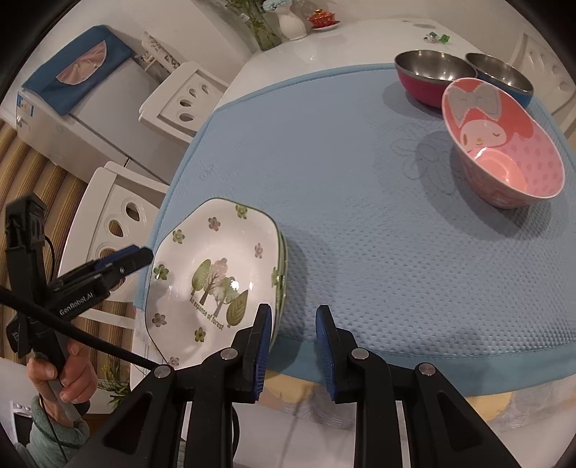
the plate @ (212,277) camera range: 231 mm.
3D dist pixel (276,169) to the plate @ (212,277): 157 mm.
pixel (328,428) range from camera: 150 mm.
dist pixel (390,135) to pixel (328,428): 317 mm.
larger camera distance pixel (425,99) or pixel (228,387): Pixel (425,99).
